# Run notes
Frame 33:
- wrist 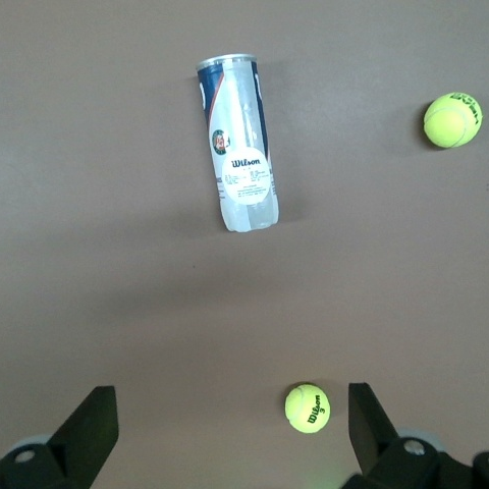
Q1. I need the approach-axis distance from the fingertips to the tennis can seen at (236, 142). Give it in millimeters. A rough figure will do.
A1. The tennis can seen at (236, 142): 330 millimeters.

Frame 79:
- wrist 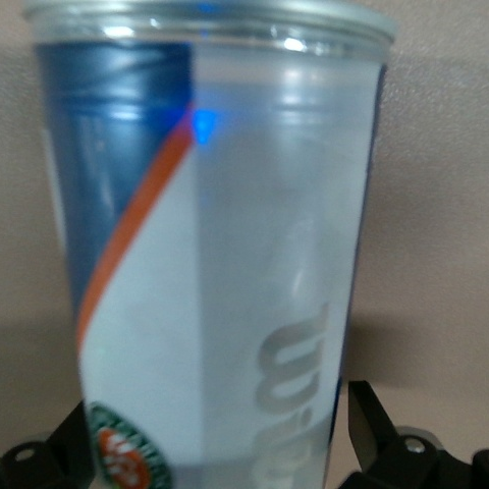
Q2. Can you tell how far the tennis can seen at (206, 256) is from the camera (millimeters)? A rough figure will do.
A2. It's roughly 90 millimeters from the lens.

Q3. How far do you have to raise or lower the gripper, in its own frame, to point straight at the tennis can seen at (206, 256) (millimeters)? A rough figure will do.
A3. Offset is 66 millimeters up.

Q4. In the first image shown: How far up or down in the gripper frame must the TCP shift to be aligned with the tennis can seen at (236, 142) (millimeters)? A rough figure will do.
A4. Shift 148 millimeters up to line up.

